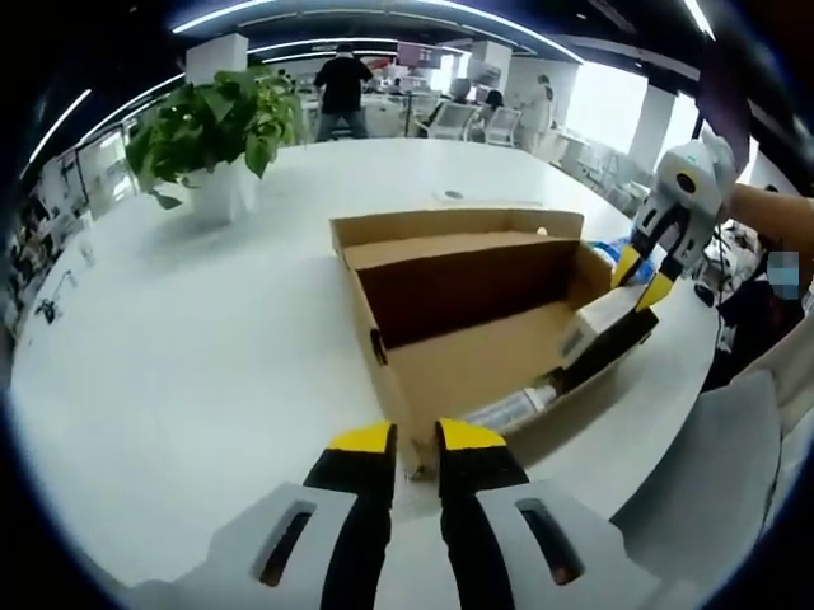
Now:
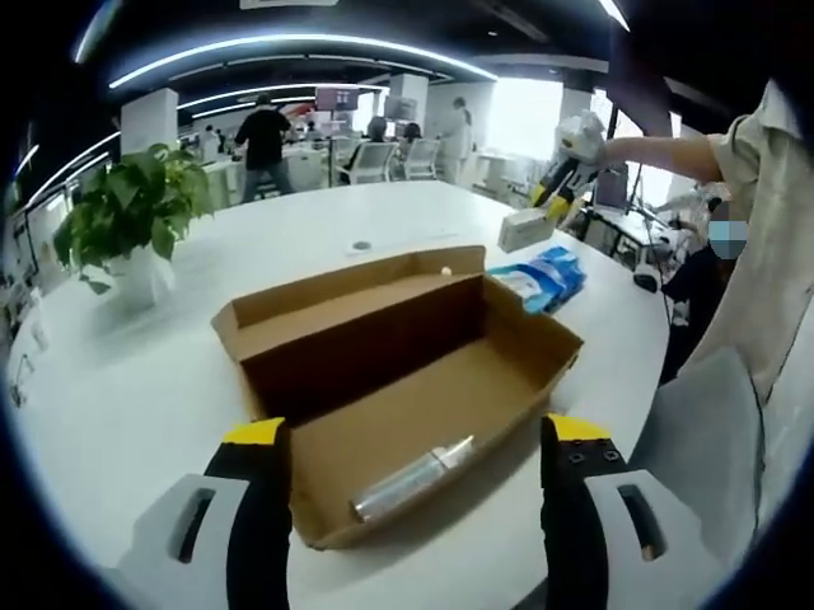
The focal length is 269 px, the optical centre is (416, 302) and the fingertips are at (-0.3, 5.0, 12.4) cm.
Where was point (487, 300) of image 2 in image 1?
[577, 266]
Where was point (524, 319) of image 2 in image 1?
[609, 289]
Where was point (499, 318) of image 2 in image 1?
[583, 285]
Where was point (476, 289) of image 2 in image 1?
[569, 253]
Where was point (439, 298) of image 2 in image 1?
[537, 252]
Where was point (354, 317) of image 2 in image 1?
[464, 250]
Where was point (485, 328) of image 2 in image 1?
[568, 292]
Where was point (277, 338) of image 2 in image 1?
[391, 257]
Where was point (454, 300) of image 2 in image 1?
[549, 258]
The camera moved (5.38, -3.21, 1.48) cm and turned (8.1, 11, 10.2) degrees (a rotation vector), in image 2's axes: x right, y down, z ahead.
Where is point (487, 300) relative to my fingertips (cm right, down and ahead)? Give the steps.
In image 1: (577, 266)
Lens distortion: too large to triangulate
Estimated depth ≈ 33.3 cm
Right of the camera ≈ 9.0 cm
Down from the camera ≈ -0.3 cm
From the fingertips = (right, down, depth) - fingertips = (9.0, -0.3, 33.3) - (-0.3, 5.0, 12.4) = (9.3, -5.3, 20.9) cm
Would closing now pinch that exact spot? no
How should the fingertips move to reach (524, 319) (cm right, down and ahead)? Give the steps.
In image 1: (609, 289)
Lens distortion: too large to triangulate
Estimated depth ≈ 29.5 cm
Right of the camera ≈ 12.5 cm
Down from the camera ≈ 2.0 cm
From the fingertips = (right, down, depth) - fingertips = (12.5, 2.0, 29.5) - (-0.3, 5.0, 12.4) = (12.8, -3.0, 17.1) cm
Would closing now pinch that exact spot? no
